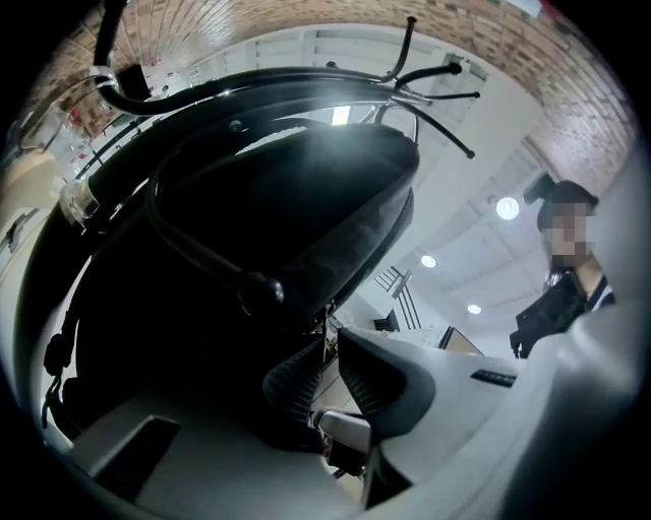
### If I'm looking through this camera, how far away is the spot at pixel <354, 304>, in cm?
432.6cm

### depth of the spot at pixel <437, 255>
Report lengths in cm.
402.6cm

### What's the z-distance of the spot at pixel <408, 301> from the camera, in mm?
4109mm

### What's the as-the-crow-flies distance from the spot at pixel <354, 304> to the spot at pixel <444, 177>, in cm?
385.1cm

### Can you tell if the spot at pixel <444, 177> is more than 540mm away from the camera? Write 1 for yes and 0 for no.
1

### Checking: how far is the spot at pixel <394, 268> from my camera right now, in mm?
4395mm

